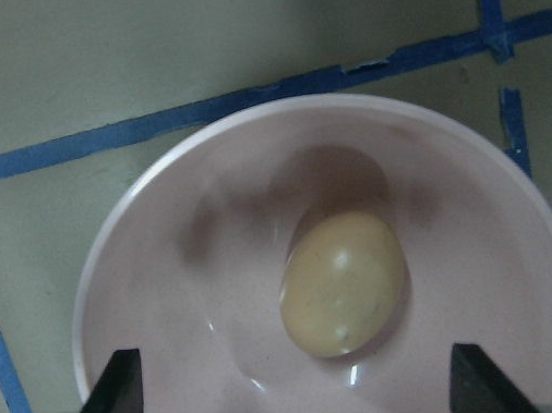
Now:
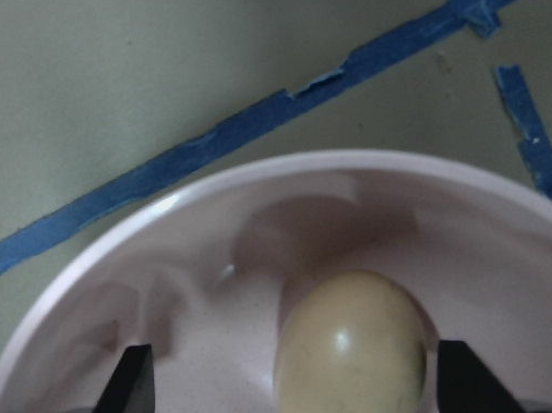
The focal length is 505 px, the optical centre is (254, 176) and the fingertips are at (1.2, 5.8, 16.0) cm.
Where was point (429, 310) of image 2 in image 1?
[408, 260]
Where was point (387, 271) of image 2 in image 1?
[386, 219]
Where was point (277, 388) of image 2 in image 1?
[283, 291]
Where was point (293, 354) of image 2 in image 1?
[305, 258]
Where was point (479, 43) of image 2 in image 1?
[494, 66]
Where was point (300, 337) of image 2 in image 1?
[312, 248]
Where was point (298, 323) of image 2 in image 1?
[310, 240]
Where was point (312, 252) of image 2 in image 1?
[330, 194]
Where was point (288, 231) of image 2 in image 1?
[317, 171]
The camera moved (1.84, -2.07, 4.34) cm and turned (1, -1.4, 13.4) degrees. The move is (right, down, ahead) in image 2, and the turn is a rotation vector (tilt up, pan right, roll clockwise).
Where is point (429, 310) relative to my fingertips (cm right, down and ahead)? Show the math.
Same point in image 1: (408, 260)
Lens distortion: small
With the camera's turn undone = (408, 260) rotated by (-1, 1.4, -13.4) degrees = (438, 230)
Disparity in y = 230 - 310 = -80 px
Pixels from centre = 230 - 176 = 54 px
Depth = (focal length × move down - pixels from centre × move ahead) / disparity = (505 × (-2.07) - 54 × 4.34) / (-80) = (-1045.35 - 234.36) / (-80) = -1279.71 / (-80) = 16.0 cm
Right of the camera = (x - centre x) × depth / focal length = (429 - 254) × 16.0 / 505 = 5.5 cm
Down from the camera = (y - centre y) × depth / focal length = (310 - 176) × 16.0 / 505 = 4.2 cm
Offset = (right, down, depth) - fingertips = (5.5, 4.2, 16.0) - (1.2, 5.8, 16.0) = (4.3, -1.6, 0.0) cm
Between the fingers? maybe
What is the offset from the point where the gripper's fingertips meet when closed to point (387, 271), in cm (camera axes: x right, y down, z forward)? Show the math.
Same point in image 1: (386, 219)
Lens distortion: small
With the camera's turn undone = (386, 219) rotated by (-1, 1.4, -13.4) degrees = (407, 195)
Disparity in y = 195 - 271 = -76 px
Pixels from centre = 195 - 176 = 19 px
Depth = (focal length × move down - pixels from centre × move ahead) / disparity = (505 × (-2.07) - 19 × 4.34) / (-76) = (-1045.35 - 82.46) / (-76) = -1127.81 / (-76) = 14.8 cm
Right of the camera = (x - centre x) × depth / focal length = (387 - 254) × 14.8 / 505 = 3.9 cm
Down from the camera = (y - centre y) × depth / focal length = (271 - 176) × 14.8 / 505 = 2.8 cm
Offset = (right, down, depth) - fingertips = (3.9, 2.8, 14.8) - (1.2, 5.8, 16.0) = (2.7, -3.0, -1.2) cm
Between the fingers? no
